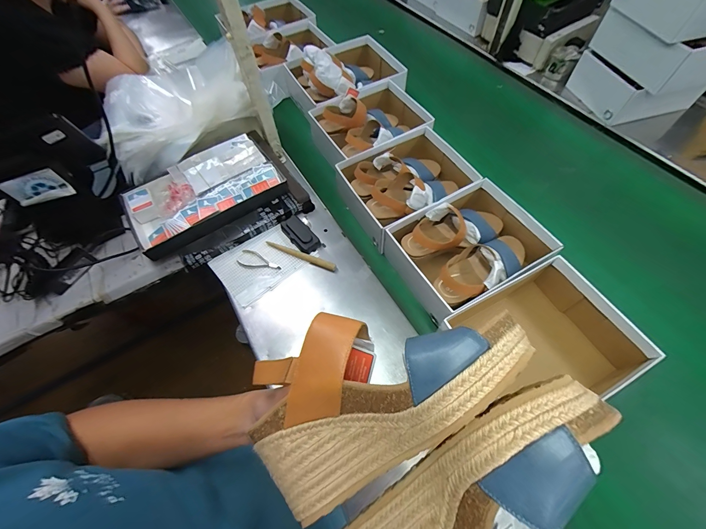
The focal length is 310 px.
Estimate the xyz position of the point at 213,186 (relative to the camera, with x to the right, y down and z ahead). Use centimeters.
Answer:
(-33.6, -19.0, 73.8)

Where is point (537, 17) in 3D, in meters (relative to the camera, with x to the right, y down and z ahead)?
(0.572, -0.766, 0.947)

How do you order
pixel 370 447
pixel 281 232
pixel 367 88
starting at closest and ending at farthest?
pixel 370 447
pixel 281 232
pixel 367 88

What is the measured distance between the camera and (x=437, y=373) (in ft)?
0.655

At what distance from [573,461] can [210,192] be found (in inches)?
30.77

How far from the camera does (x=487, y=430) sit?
190mm

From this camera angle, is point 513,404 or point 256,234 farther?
point 256,234

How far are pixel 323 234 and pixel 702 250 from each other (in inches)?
35.86

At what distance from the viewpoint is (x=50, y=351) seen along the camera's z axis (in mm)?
1232

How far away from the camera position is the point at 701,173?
2.675 ft

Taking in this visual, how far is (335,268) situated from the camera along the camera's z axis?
2.208 ft

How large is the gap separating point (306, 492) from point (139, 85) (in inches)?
42.52

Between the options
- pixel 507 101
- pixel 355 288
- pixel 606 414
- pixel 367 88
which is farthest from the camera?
pixel 507 101

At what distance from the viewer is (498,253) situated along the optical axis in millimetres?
619

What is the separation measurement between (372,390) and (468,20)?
1.603 meters

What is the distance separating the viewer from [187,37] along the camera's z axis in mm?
1237

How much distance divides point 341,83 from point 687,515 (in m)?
1.123

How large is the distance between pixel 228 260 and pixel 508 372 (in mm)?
646

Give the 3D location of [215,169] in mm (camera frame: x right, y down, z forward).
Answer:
(-347, -240, 768)

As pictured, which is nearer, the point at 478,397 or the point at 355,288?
the point at 478,397

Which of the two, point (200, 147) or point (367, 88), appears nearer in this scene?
point (200, 147)

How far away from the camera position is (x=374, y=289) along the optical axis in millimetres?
656

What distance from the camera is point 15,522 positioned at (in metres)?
0.163
